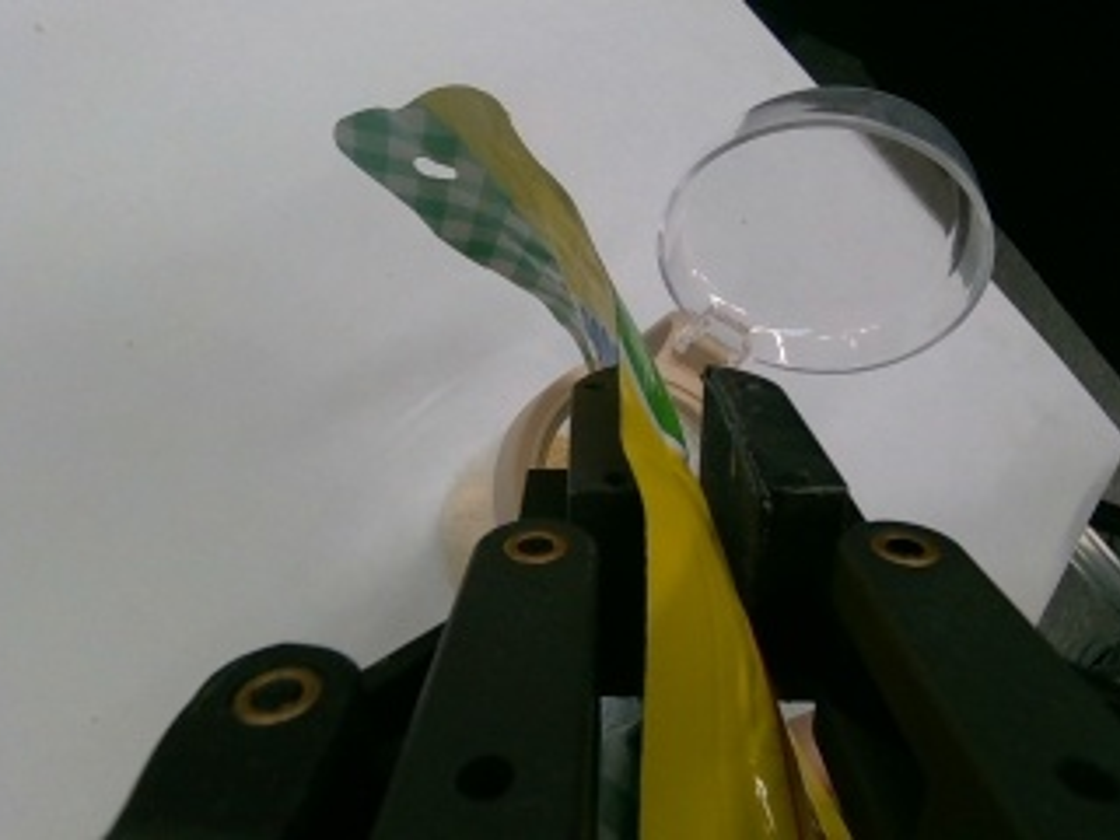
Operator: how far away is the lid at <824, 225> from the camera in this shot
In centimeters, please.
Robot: Around 19.4cm.
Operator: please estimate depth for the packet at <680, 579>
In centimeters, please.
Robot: That's 8.0cm.
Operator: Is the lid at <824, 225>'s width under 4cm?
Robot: No.
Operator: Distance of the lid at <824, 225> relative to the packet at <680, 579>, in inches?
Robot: roughly 5.5in
